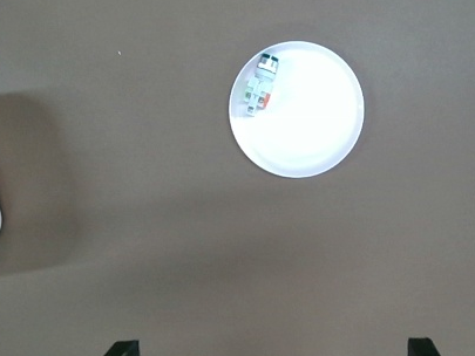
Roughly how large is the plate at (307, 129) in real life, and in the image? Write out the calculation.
Physical size ≈ 18.4 cm
Edge pixels: (248, 157), (344, 61)
Size in the image = sqrt((344 - 248)^2 + (157 - 61)^2) = 136 px
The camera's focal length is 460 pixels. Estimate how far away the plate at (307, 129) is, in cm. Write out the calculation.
Distance from the camera = focal length * physical size / size in the image = 460 * 18.4 / 136 = 62.2 cm
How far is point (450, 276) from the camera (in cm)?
66.9
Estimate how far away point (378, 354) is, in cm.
68.9
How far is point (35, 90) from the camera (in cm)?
63.2
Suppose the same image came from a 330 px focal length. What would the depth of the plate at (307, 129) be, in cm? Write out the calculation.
Distance from the camera = focal length * physical size / size in the image = 330 * 18.4 / 136 = 44.6 cm
